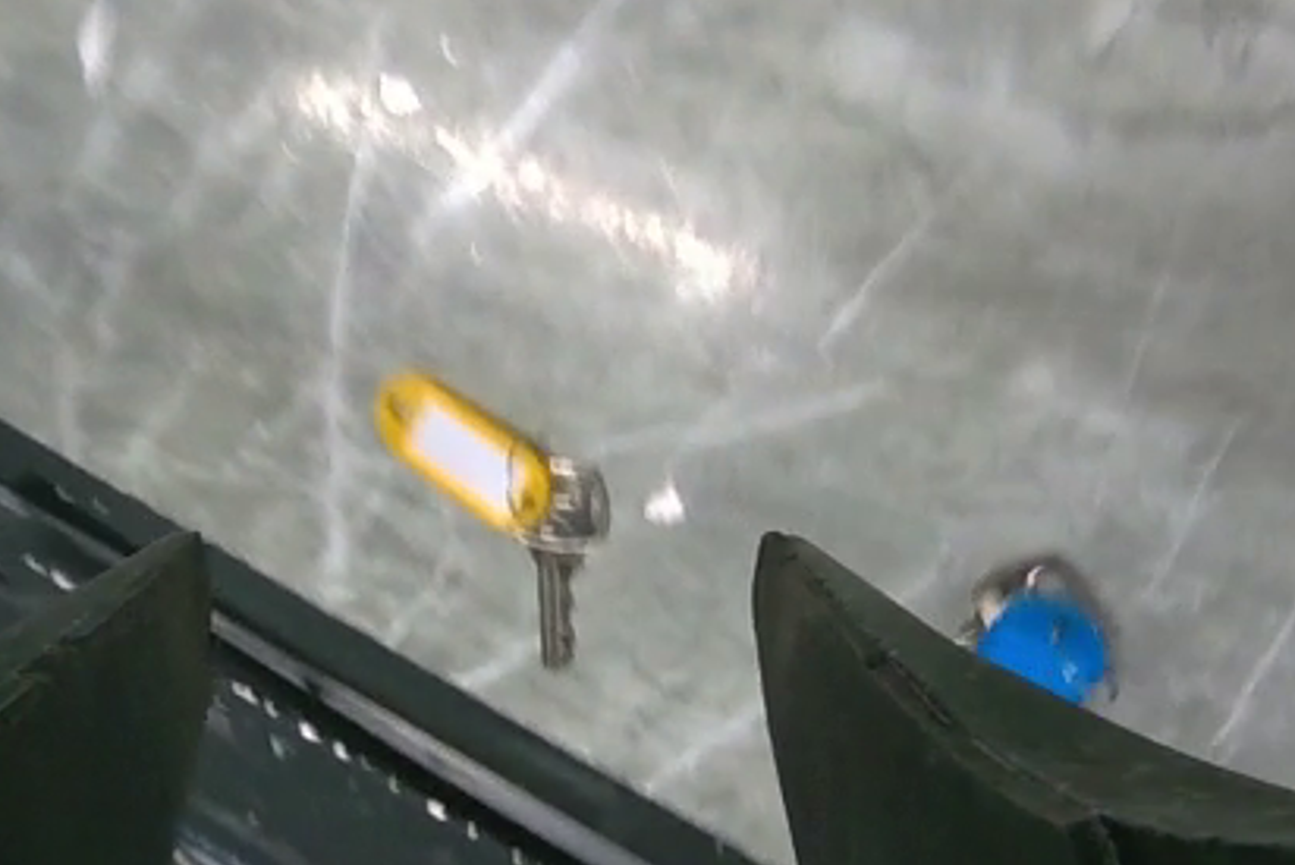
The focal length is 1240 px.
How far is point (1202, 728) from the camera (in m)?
0.234
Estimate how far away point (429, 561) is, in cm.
30.4
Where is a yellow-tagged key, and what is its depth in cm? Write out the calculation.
Location: (482, 463)
Endpoints: (377, 394), (547, 508)
Apparent size = sqrt((547 - 377)^2 + (508 - 394)^2) = 205 px
Physical size: about 5.0 cm
Distance = focal length * physical size / apparent size = 1240 * 5.0 / 205 = 30.2 cm
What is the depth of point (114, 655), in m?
0.111
